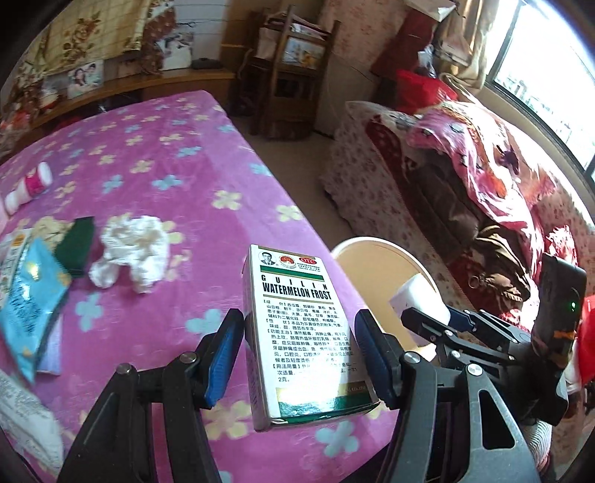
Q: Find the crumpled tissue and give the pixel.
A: column 132, row 250
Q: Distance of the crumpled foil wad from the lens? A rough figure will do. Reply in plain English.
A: No crumpled foil wad in view, so I can't say.
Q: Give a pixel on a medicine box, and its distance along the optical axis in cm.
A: column 301, row 330, 10cm
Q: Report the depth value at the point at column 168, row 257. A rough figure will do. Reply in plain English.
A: The point at column 168, row 257 appears at a camera distance of 21cm.
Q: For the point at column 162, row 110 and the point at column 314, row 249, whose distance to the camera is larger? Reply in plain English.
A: Between the point at column 162, row 110 and the point at column 314, row 249, the object deeper in the scene is the point at column 162, row 110.
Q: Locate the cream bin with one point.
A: column 375, row 260
